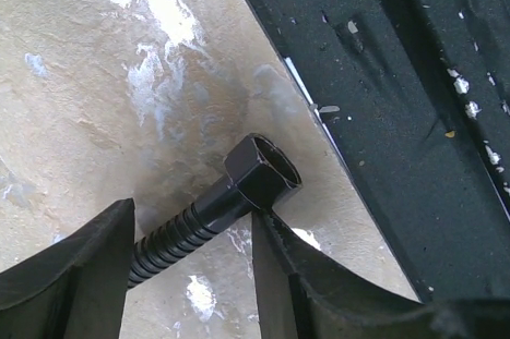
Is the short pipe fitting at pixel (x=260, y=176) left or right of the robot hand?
Right.
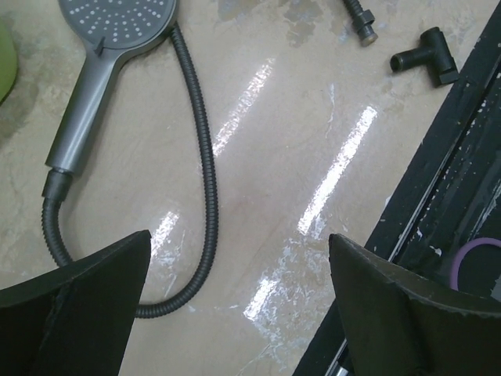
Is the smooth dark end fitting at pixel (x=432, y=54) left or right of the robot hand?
Right.
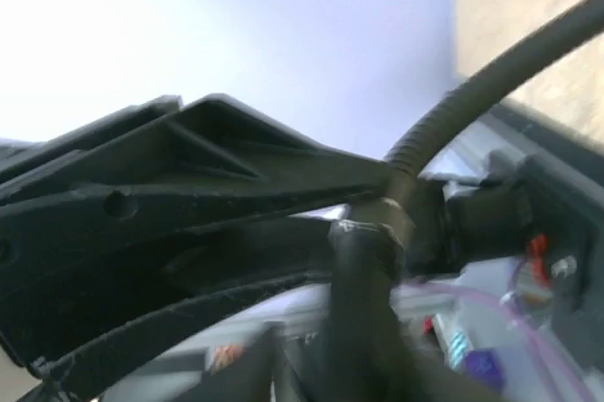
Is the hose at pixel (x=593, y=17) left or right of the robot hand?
Right.
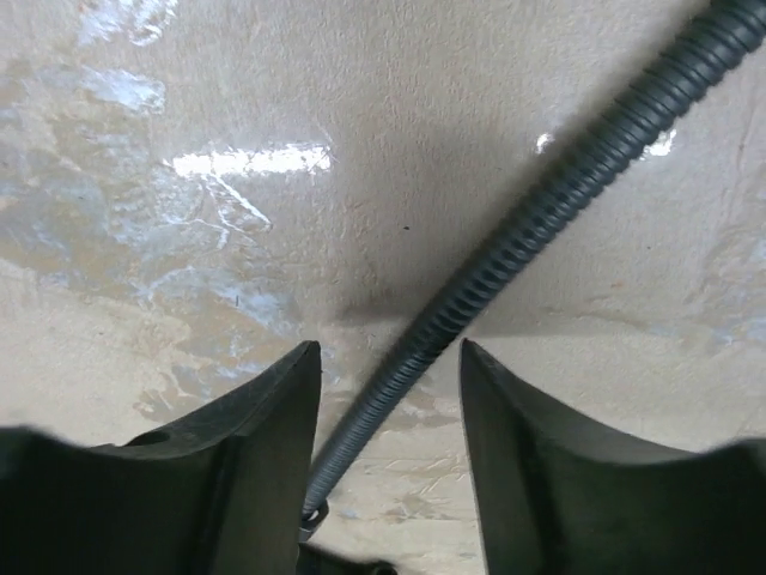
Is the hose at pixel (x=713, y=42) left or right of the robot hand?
Right.
